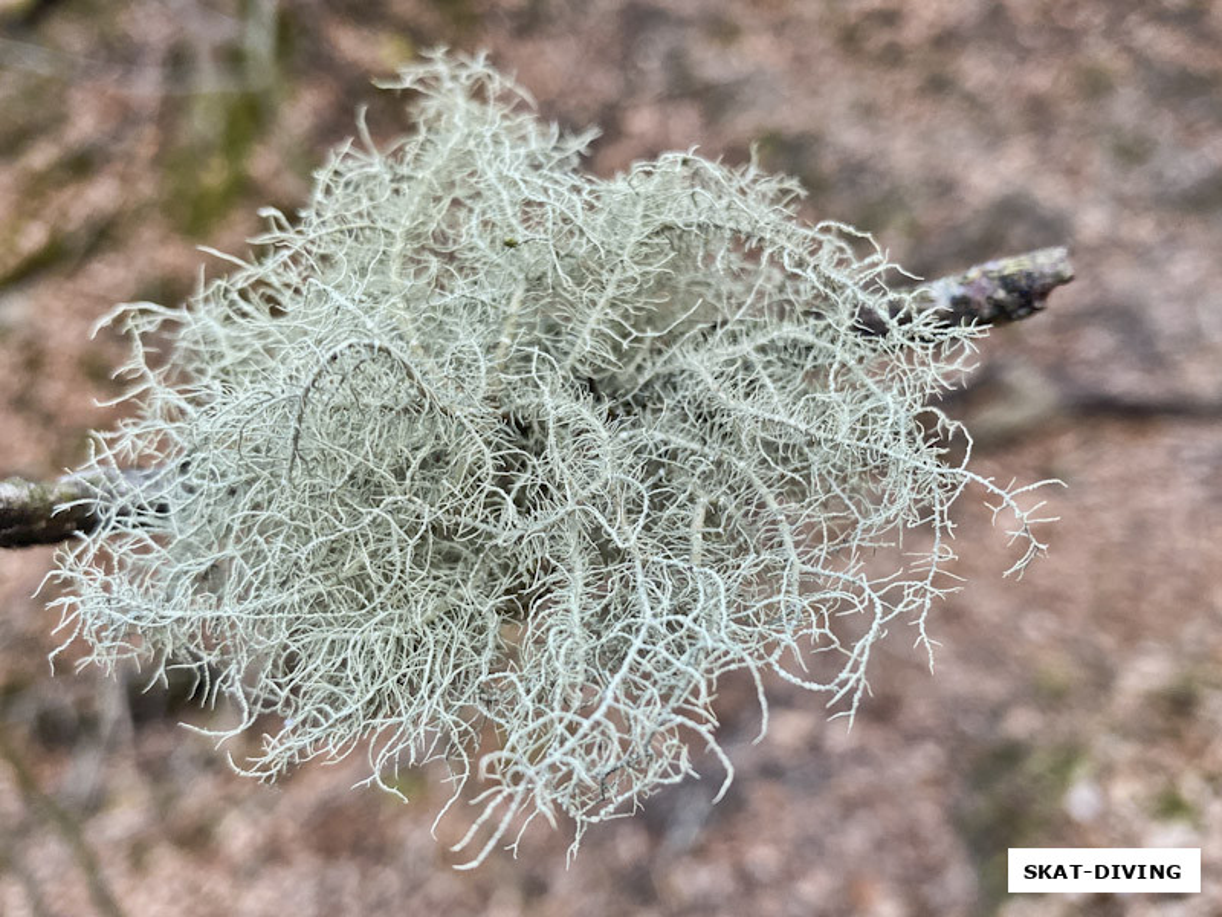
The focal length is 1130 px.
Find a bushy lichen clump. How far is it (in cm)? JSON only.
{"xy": [526, 463], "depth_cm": 11.7}
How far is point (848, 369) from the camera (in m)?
0.12
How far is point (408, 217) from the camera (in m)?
0.12
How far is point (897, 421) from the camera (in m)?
0.11
